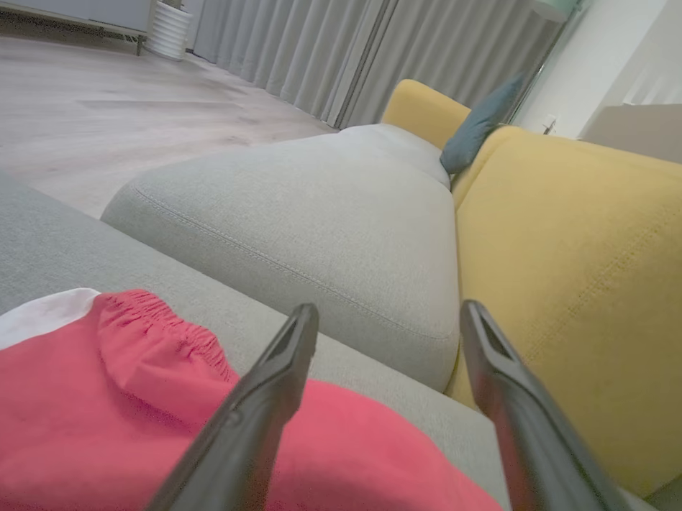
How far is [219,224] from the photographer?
0.511 meters

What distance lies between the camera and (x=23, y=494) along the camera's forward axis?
128 mm

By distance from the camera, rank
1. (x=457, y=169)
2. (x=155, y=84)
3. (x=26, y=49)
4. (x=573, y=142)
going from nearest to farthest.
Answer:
(x=573, y=142) < (x=457, y=169) < (x=26, y=49) < (x=155, y=84)

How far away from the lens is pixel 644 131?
0.956 meters

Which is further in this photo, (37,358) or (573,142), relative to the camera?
(573,142)

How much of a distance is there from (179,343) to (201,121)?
206.4 cm

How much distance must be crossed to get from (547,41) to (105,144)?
3234 mm

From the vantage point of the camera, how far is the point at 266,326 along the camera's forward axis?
1.101 feet

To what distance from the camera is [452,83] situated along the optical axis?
3153 millimetres

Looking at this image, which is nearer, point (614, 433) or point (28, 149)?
point (614, 433)

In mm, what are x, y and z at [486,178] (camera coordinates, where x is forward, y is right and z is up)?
(1145, 480, 255)

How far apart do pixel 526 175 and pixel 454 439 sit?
632mm

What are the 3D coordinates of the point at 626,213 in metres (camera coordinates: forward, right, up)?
(0.350, 0.307, 0.047)

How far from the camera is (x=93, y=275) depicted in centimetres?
29.8

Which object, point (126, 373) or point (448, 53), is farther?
point (448, 53)

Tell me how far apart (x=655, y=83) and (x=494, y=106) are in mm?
591

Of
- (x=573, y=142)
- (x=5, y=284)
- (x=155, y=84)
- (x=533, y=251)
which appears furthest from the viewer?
(x=155, y=84)

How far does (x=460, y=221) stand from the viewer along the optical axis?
114.8cm

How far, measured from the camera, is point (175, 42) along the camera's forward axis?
9.661ft

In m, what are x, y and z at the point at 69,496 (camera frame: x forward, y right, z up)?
(0.128, -0.098, -0.087)

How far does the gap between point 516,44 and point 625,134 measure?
236.2 centimetres

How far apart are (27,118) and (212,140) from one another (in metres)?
0.687

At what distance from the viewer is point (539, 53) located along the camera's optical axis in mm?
2885
